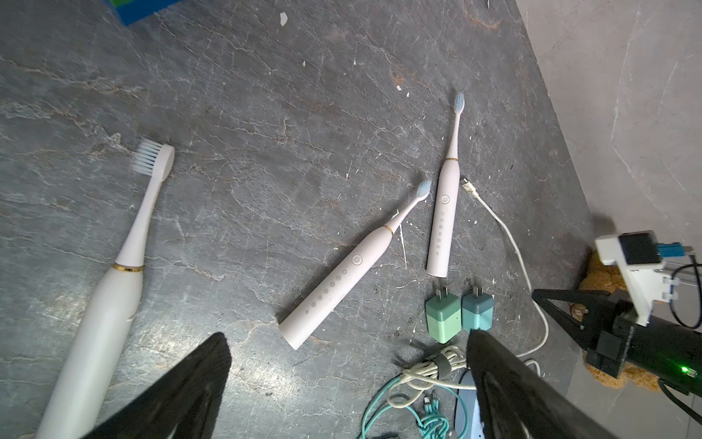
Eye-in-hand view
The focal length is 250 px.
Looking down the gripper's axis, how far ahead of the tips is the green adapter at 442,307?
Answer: 6.2 inches
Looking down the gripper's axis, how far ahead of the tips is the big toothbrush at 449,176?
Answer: 8.9 inches
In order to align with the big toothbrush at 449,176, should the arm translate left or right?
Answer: Right
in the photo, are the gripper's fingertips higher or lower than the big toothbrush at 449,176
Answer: Lower
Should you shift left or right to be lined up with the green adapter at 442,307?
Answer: Right
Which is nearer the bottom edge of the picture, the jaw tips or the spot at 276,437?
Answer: The spot at 276,437
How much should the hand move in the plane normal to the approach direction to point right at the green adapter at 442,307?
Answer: Right by 4.5 inches; down by 5.9 inches
